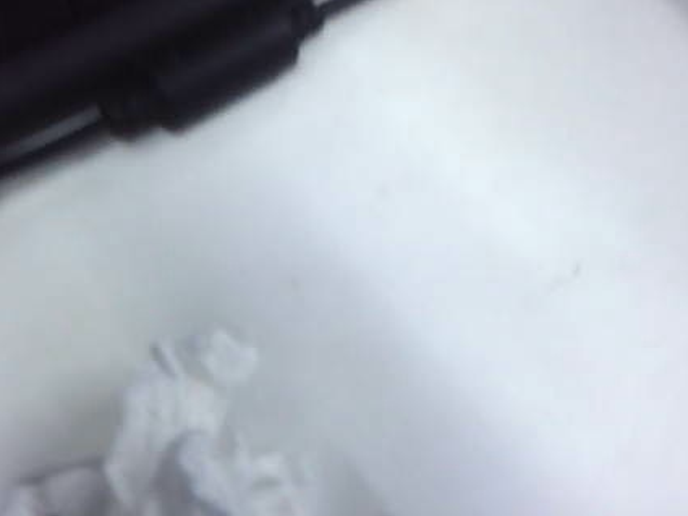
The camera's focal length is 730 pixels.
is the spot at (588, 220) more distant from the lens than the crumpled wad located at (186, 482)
yes
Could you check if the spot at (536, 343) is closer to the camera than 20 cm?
yes
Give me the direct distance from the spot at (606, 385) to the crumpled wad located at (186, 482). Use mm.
about 85 mm
